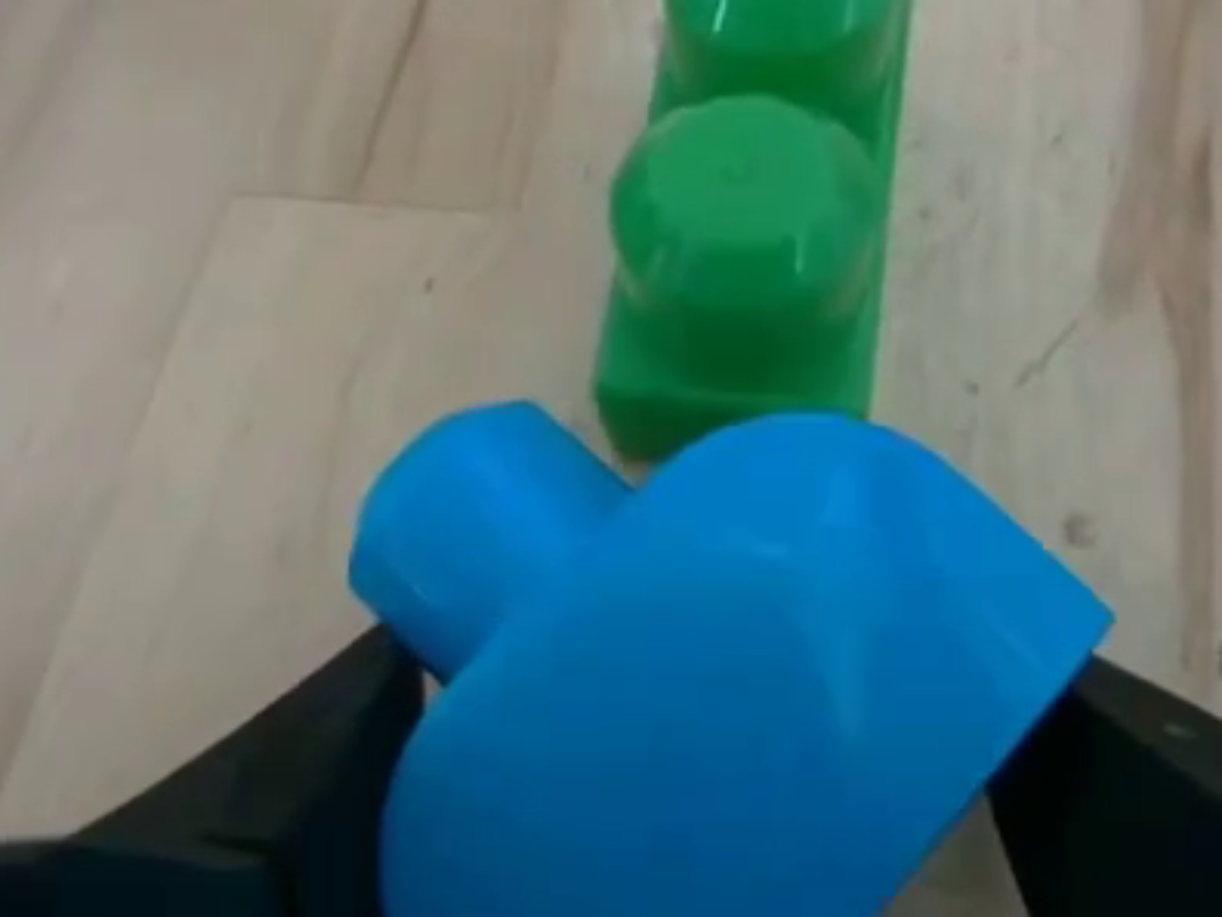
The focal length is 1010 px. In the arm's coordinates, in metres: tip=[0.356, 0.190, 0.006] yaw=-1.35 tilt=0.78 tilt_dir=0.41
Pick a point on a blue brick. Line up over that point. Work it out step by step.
Blue brick: at (711, 717)
Going straight down, the gripper lands at: (701, 665)
Gap right in the picture ≈ 0.004 m
Gap up in the picture ≈ -0.013 m
Picture right, in the arm's axes = (cos(yaw), sin(yaw)) = (cos(-1.35), sin(-1.35)) = (0.219, -0.976)
Picture up, in the arm's axes = (-sin(yaw), cos(yaw)) = (0.976, 0.219)
Move = gap right × picture right + gap up × picture up = 0.004 × (0.219, -0.976) + (-0.013) × (0.976, 0.219) = (-0.012, -0.007) m
New position = tip + move = (0.356, 0.190) + (-0.012, -0.007) = (0.344, 0.183) m
Distance to move = √((-0.012)² + (-0.007)²) = 0.014 m
Lined up already (within 0.02 m)? 0.014 < 0.02, so yes
